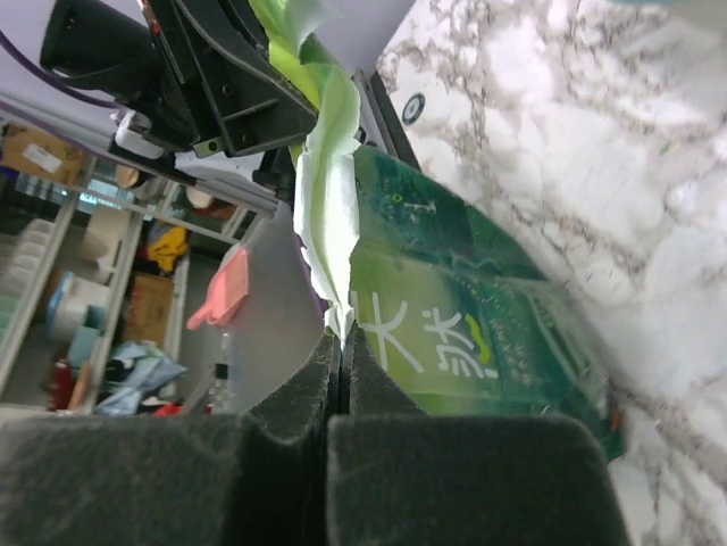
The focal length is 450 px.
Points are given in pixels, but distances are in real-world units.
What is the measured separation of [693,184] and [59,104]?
79.7 centimetres

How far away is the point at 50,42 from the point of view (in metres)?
0.274

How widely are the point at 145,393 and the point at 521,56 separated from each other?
79.94 inches

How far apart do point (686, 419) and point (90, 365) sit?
2.176m

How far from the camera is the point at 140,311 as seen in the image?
2.267m

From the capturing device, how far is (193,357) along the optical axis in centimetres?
221.6

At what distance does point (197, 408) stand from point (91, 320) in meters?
1.535

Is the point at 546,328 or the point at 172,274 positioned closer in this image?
the point at 546,328

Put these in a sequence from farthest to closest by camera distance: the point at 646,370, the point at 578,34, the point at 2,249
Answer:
1. the point at 2,249
2. the point at 578,34
3. the point at 646,370

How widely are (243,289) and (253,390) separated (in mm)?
233

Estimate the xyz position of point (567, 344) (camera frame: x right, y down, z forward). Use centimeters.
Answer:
(11.9, 4.1, 26.3)

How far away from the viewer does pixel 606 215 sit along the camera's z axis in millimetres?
302

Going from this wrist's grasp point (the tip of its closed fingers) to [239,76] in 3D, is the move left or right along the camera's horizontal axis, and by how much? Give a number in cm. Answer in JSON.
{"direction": "left", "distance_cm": 6.9}

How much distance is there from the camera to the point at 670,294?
25.5 cm

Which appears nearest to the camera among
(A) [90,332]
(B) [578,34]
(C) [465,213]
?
(C) [465,213]

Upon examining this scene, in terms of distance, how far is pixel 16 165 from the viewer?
2076 mm

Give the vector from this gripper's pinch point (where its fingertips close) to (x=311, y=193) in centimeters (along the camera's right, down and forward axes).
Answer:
(-1.3, -4.8, 0.6)

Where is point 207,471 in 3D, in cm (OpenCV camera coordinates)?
(-1.1, 1.4, 3.2)

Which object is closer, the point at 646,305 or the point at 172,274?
the point at 646,305

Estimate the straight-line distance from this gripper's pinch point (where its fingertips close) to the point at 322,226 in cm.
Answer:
3.7

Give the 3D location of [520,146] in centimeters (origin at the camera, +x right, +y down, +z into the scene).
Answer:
(13.4, -11.2, 38.5)

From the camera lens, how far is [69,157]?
2.094m

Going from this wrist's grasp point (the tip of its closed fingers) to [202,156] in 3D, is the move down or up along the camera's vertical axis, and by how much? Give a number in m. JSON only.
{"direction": "up", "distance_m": 0.095}

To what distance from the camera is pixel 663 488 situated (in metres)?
0.232

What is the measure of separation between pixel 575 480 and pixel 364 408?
0.053 meters

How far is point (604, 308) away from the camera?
0.284 metres
